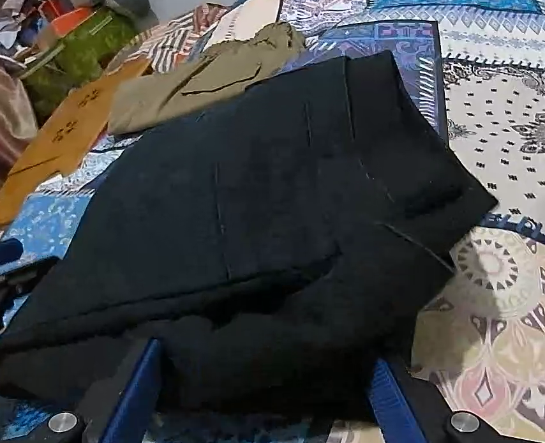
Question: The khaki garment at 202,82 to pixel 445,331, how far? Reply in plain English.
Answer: I'd say 48.9 cm.

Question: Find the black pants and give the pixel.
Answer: 272,222

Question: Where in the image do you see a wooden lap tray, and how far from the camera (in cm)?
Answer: No wooden lap tray in view, so I can't say.

